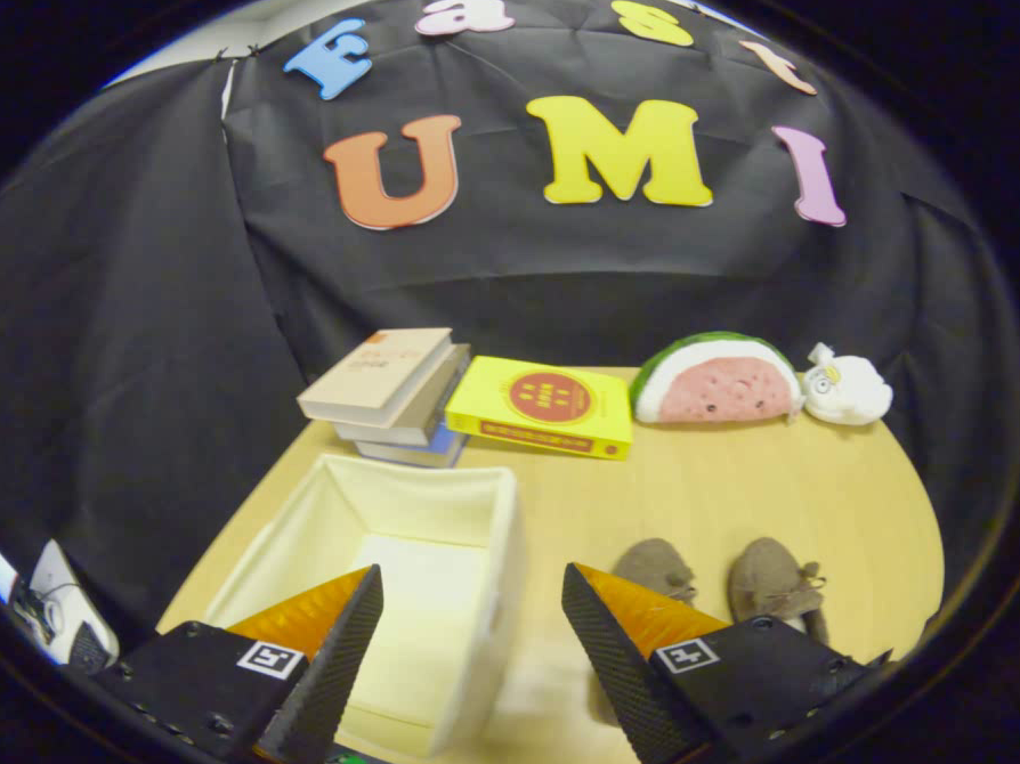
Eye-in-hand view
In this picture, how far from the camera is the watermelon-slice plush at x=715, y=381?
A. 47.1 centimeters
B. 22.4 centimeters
A
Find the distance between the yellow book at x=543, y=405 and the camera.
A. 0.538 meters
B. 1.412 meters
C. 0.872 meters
A
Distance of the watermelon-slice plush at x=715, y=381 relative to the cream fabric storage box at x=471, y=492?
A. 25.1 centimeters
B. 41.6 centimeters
B
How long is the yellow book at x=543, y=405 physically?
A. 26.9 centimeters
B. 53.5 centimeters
A
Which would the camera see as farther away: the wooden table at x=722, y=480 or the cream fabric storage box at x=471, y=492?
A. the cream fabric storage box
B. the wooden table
B
